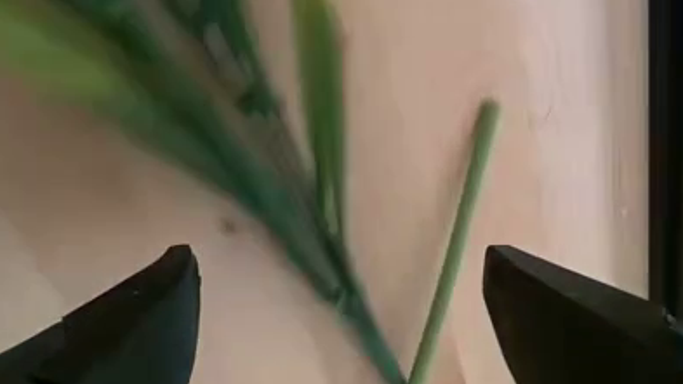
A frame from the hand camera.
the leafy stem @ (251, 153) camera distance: 12.7 cm
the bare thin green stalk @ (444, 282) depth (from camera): 18.7 cm
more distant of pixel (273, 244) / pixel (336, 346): pixel (336, 346)
